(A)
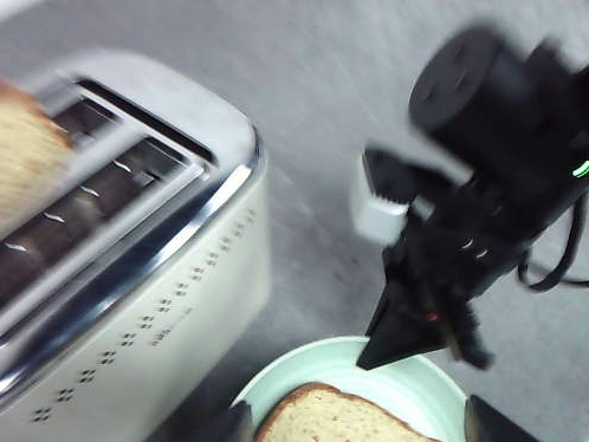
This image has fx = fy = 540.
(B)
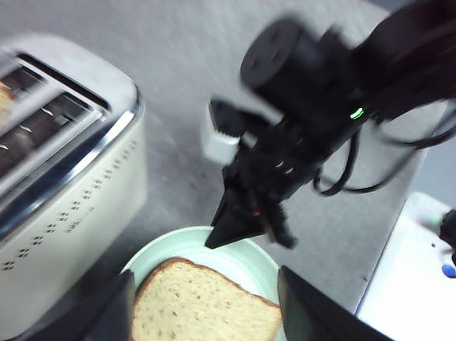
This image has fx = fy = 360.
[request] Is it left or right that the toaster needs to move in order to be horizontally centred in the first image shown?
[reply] Right
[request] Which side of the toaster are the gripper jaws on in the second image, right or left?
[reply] Right
